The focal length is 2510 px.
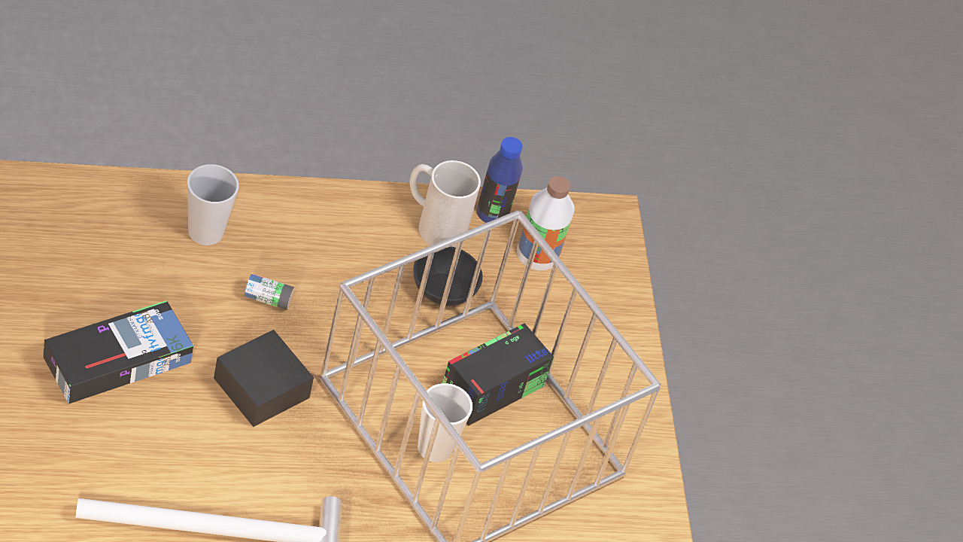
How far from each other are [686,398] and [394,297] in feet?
4.683

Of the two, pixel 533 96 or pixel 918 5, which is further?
pixel 918 5

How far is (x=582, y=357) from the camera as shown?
3336mm

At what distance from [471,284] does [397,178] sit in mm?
1451

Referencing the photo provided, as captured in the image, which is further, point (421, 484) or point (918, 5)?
point (918, 5)

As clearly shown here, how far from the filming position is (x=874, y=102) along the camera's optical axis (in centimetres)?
521.6

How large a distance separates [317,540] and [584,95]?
2061 millimetres

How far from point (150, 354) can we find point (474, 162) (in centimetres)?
169.8

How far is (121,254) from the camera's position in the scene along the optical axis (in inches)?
135.34

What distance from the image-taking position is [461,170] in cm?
351.4

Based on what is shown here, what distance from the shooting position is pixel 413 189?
3.552 m

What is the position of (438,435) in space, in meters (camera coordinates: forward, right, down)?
(3.257, -0.056, 0.213)

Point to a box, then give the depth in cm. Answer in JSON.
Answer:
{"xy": [263, 378], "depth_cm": 328.9}

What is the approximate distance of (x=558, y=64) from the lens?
201.46 inches

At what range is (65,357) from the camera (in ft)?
10.706

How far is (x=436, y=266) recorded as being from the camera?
3512 mm

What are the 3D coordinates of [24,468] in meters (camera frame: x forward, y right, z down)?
(3.192, -0.581, 0.251)

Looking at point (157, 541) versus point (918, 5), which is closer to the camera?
point (157, 541)
